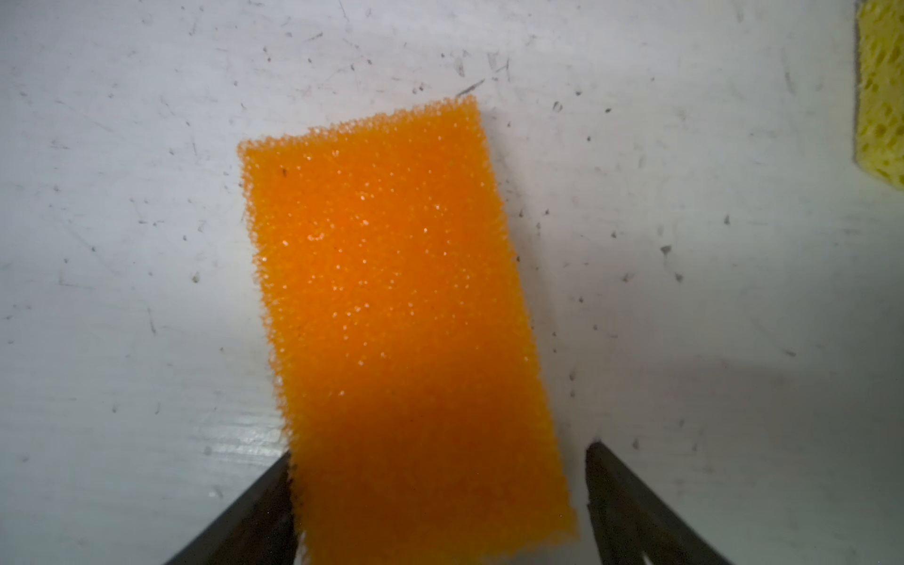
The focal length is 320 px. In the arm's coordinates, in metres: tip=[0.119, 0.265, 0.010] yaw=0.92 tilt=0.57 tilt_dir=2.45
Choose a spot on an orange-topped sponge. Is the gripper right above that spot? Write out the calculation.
Orange-topped sponge: at (391, 303)
Going straight down, the gripper lands at: (447, 451)
Gap right in the picture ~ -0.015 m
Gap up in the picture ~ 0.043 m
Picture right, in the arm's axes = (cos(yaw), sin(yaw)) = (cos(0.92), sin(0.92)) = (0.606, 0.796)
Picture up, in the arm's axes = (-sin(yaw), cos(yaw)) = (-0.796, 0.606)
Move = gap right * picture right + gap up * picture up = -0.015 * (0.606, 0.796) + 0.043 * (-0.796, 0.606) = (-0.043, 0.014) m
New position = tip + move = (0.119, 0.265) + (-0.043, 0.014) = (0.076, 0.279) m
Distance to move = sqrt((-0.043)**2 + 0.014**2) = 0.045 m
Lined up (within 0.02 m)? 0.045 >= 0.02, so no
